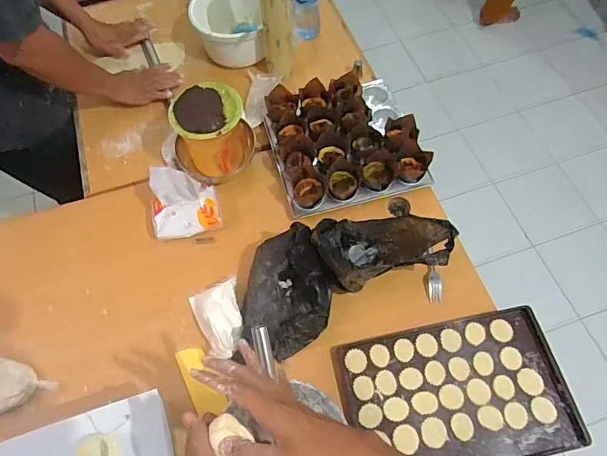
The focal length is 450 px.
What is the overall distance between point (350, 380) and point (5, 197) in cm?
172.4

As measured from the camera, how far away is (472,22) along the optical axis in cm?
213.9

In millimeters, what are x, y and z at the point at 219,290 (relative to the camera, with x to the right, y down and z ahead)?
(-154, 115, 825)

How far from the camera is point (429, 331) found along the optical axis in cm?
82.5

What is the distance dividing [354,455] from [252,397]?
114 millimetres

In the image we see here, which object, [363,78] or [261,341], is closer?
[261,341]

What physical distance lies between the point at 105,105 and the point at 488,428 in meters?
1.075

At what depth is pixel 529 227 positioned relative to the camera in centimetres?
207.0

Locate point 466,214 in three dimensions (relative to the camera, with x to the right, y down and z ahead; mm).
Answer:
(718, -59, 1964)

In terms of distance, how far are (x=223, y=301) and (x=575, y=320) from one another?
138.8 cm

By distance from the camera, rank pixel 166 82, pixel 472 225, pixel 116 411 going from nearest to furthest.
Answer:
1. pixel 116 411
2. pixel 166 82
3. pixel 472 225

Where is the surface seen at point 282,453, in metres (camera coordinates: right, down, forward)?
(-0.020, 0.216, 0.427)

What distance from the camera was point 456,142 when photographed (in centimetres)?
191.8

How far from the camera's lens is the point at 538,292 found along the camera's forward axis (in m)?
1.754

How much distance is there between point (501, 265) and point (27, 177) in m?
1.736

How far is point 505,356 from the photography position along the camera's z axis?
2.625ft

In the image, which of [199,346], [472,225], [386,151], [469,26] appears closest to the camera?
[199,346]

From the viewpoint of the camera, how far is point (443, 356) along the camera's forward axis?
31.90 inches

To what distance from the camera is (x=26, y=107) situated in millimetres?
953

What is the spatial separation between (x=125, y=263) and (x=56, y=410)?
0.283 metres

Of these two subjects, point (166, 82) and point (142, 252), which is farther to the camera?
point (166, 82)

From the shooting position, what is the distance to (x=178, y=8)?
1.228 metres

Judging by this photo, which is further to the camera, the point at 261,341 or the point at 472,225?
the point at 472,225
